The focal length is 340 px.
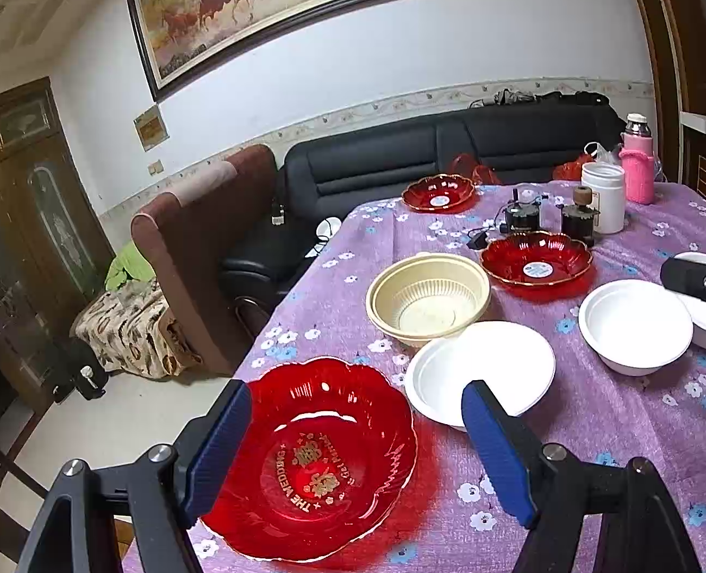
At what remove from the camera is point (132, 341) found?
61.46 inches

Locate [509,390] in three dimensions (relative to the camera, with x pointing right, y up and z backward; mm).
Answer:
(136, -91, -259)

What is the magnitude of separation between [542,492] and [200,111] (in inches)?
93.54

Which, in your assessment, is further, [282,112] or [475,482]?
[282,112]

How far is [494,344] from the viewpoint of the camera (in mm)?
299

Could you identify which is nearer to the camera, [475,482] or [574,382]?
[475,482]

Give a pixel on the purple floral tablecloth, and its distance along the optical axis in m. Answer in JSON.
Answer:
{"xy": [603, 444], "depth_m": 0.200}

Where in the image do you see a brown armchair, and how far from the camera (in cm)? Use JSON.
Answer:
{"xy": [195, 232], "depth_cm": 129.6}

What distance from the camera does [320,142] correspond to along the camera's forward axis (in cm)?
165.3

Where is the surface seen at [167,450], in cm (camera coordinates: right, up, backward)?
(-5.0, -4.3, -7.1)

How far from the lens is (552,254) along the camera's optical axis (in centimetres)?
43.2

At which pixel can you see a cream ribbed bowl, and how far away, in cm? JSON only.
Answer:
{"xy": [429, 303], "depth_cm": 42.5}

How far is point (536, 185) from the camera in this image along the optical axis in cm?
65.9

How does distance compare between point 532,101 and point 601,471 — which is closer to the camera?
point 601,471

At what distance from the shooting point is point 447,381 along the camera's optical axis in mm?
301

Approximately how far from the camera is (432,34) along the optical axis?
131.8 centimetres

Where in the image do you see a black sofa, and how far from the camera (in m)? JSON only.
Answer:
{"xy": [413, 156], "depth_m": 1.471}

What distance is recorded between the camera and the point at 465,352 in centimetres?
31.0

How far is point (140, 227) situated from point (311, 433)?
1.215m

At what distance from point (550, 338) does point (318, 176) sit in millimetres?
1513

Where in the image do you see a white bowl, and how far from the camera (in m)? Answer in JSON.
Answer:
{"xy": [478, 368], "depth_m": 0.300}

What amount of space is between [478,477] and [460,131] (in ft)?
4.917
